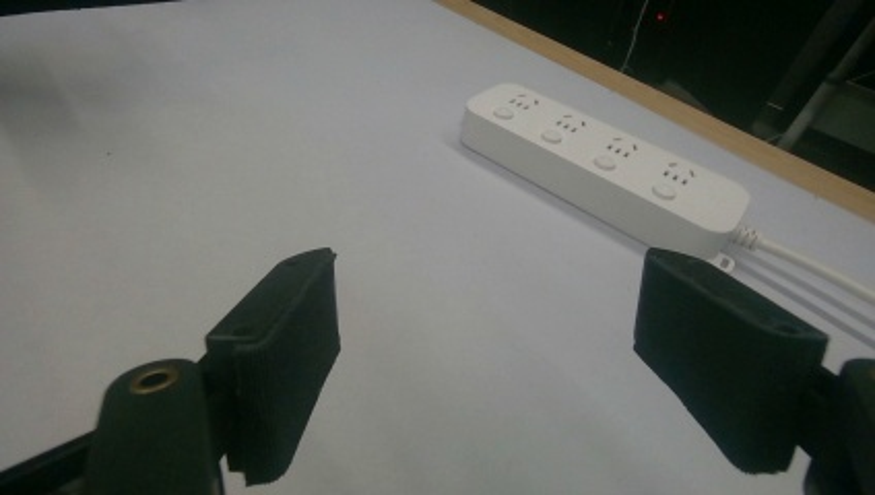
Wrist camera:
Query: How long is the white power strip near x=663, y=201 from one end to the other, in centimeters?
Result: 19.0 cm
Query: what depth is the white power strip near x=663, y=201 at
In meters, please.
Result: 0.277 m
